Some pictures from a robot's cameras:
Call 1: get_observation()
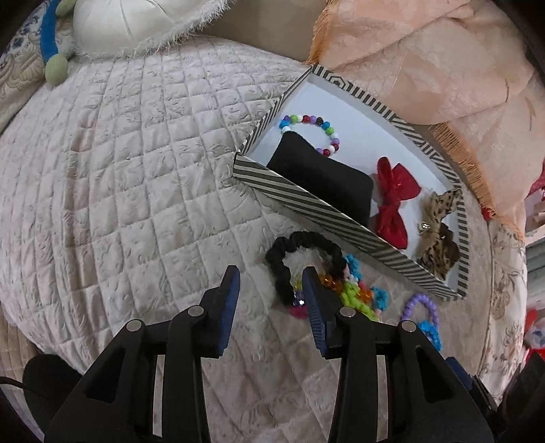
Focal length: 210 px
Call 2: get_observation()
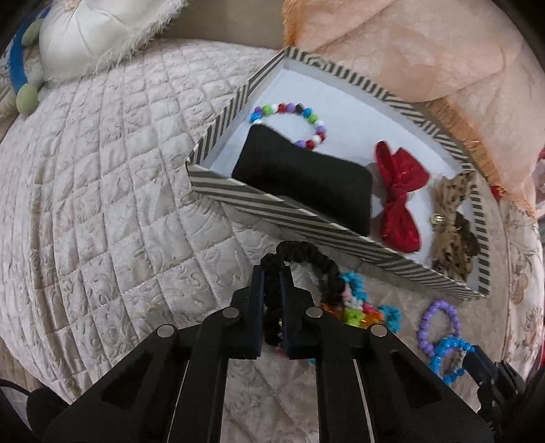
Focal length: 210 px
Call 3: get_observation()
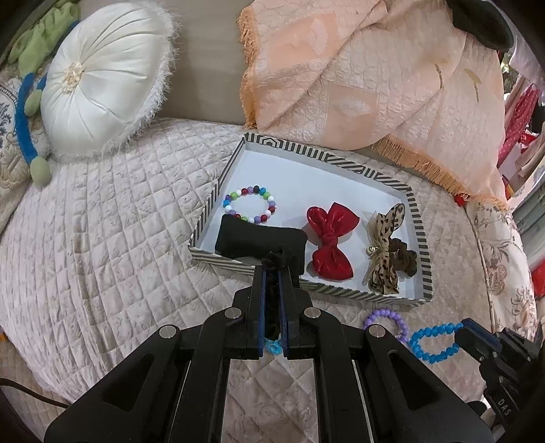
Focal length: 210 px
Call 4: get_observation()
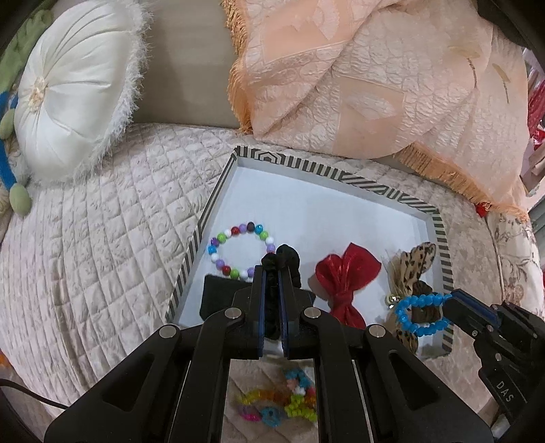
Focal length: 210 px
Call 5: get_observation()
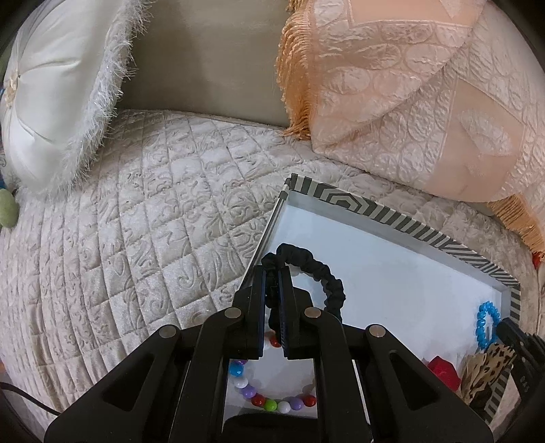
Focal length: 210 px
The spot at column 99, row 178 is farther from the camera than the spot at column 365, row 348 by 125 mm.
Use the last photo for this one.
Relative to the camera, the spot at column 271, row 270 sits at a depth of 125 mm.
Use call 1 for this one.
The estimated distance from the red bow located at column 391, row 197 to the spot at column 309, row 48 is 339 mm.
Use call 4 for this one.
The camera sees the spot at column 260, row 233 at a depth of 237 mm.
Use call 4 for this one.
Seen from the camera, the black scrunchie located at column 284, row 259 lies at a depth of 132 mm.
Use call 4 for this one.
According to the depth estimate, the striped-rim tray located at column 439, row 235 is 247 mm from the camera.
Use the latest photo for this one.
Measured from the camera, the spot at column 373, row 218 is 149 mm away.
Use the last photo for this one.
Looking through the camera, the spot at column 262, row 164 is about 201 mm away.
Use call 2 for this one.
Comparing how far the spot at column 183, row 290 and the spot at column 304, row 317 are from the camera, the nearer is the spot at column 304, row 317.
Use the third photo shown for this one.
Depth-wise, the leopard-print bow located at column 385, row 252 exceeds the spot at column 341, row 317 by 37 mm.
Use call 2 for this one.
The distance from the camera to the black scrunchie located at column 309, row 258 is 141 mm.
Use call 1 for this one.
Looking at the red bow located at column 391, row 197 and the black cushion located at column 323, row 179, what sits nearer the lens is the black cushion.
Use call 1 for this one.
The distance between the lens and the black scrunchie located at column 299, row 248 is 177 mm.
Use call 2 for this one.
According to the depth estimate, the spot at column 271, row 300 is 113 mm from the camera.
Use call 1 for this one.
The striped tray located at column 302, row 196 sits 161 mm from the camera.
